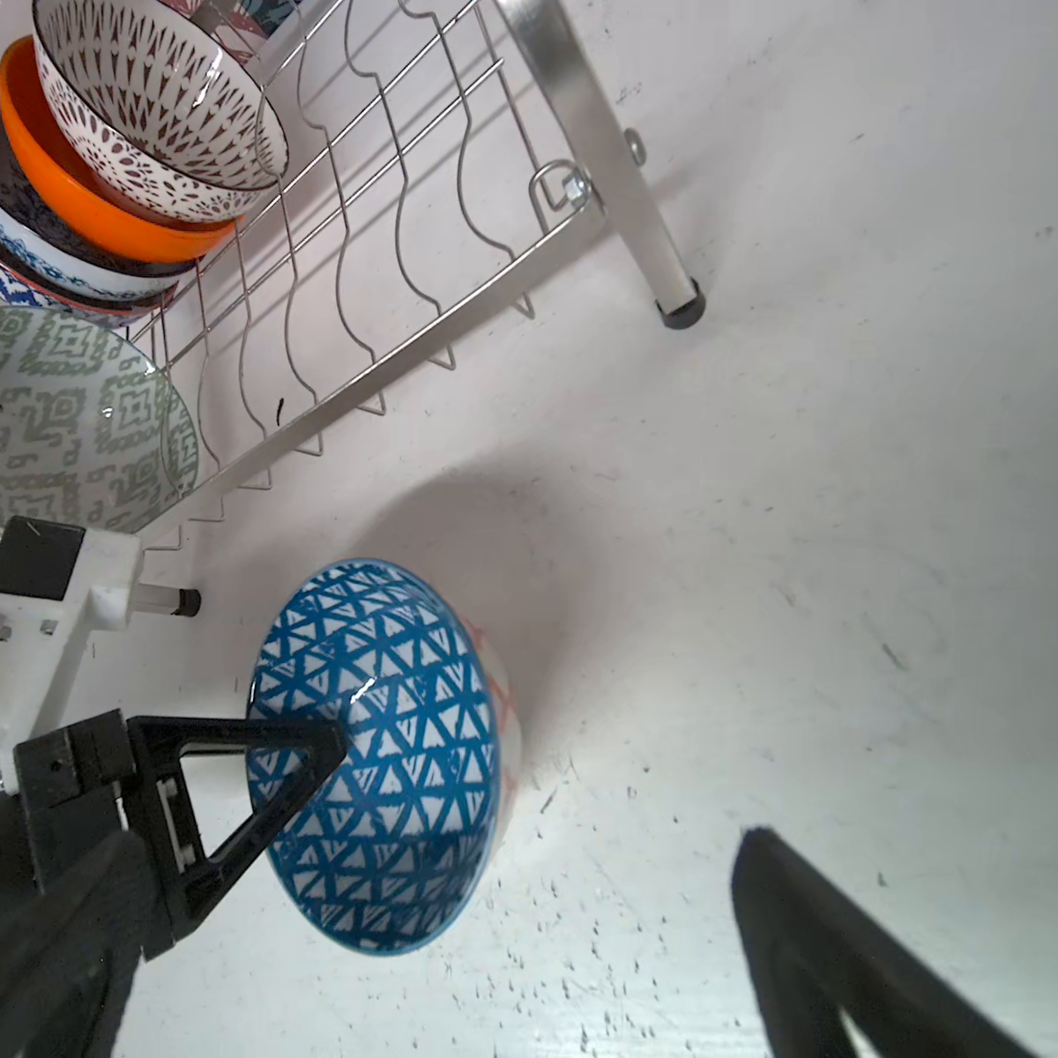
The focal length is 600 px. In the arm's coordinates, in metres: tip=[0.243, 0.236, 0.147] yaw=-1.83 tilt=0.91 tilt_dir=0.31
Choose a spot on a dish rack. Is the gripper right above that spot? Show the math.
Dish rack: pixel (466, 160)
Where the gripper would land: (666, 766)
Gap right in the picture ≈ -0.070 m
Gap up in the picture ≈ 0.268 m
Picture right, in the arm's axes = (cos(yaw), sin(yaw)) = (cos(-1.83), sin(-1.83)) = (-0.256, -0.967)
Picture up, in the arm's axes = (-sin(yaw), cos(yaw)) = (0.967, -0.256)
Move = gap right · picture right + gap up · picture up = -0.070 · (-0.256, -0.967) + 0.268 · (0.967, -0.256) = (0.277, -0.001) m
Goal = tip + move = (0.243, 0.236) + (0.277, -0.001) = (0.520, 0.235) m
Distance to move = √(0.277² + (-0.001)²) = 0.277 m
Lined up (within 0.02 m)? 0.277 ≥ 0.02, so no
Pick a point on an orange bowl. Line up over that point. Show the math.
Orange bowl: pixel (137, 236)
Where the gripper would land: (666, 766)
Gap right in the picture ≈ -0.195 m
Gap up in the picture ≈ 0.219 m
Picture right, in the arm's axes = (cos(yaw), sin(yaw)) = (cos(-1.83), sin(-1.83)) = (-0.256, -0.967)
Picture up, in the arm's axes = (-sin(yaw), cos(yaw)) = (0.967, -0.256)
Move = gap right · picture right + gap up · picture up = -0.195 · (-0.256, -0.967) + 0.219 · (0.967, -0.256) = (0.262, 0.133) m
Goal = tip + move = (0.243, 0.236) + (0.262, 0.133) = (0.505, 0.369) m
Distance to move = √(0.262² + 0.133²) = 0.294 m
Lined up before moving (within 0.02 m)? 0.294 ≥ 0.02, so no
